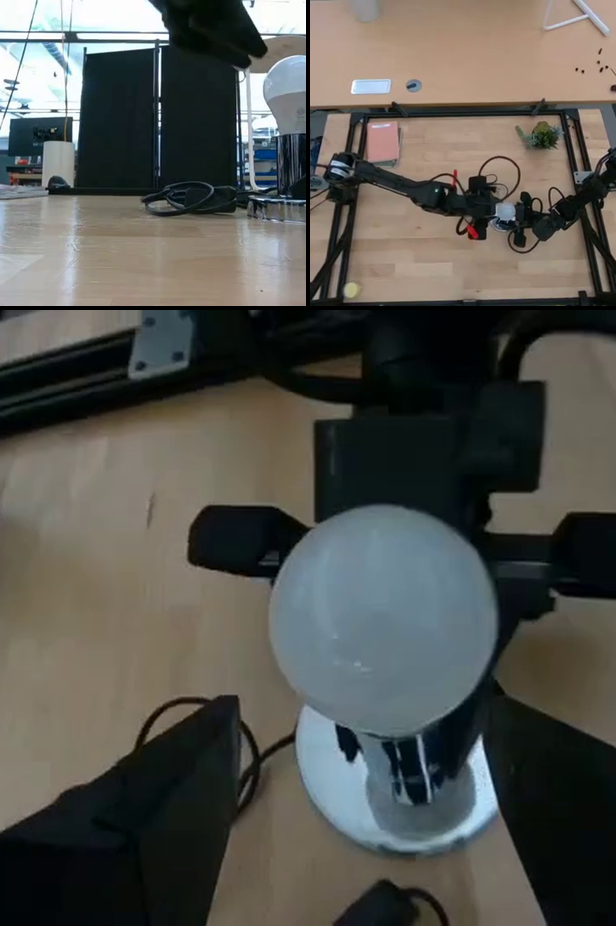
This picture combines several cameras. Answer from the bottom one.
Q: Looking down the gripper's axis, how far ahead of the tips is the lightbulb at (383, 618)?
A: Close to 0.025 m.
